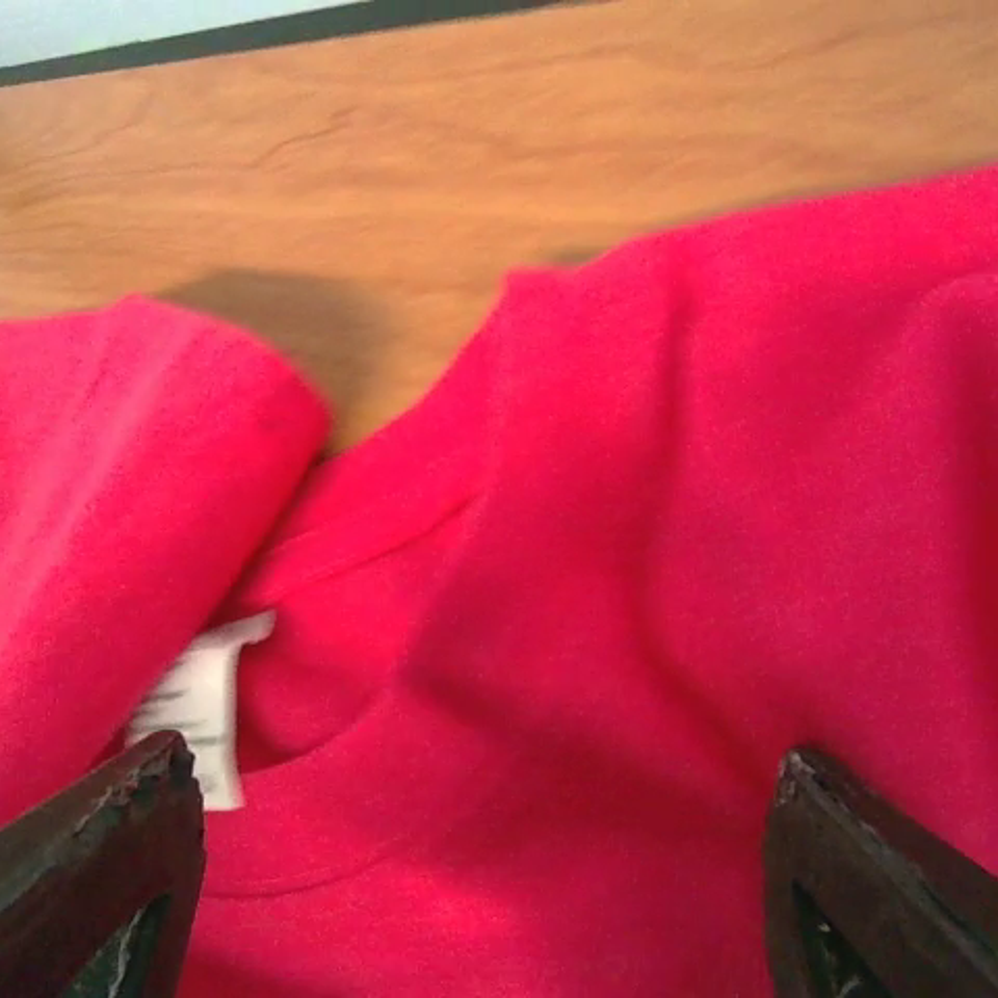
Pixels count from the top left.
end effector approach offset of the white label (cm): 3.9
depth to the red shirt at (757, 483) (cm): 11.3
the white label L/R of the gripper: left
offset from gripper axis to the red shirt (cm): right by 3.8 / up by 2.2
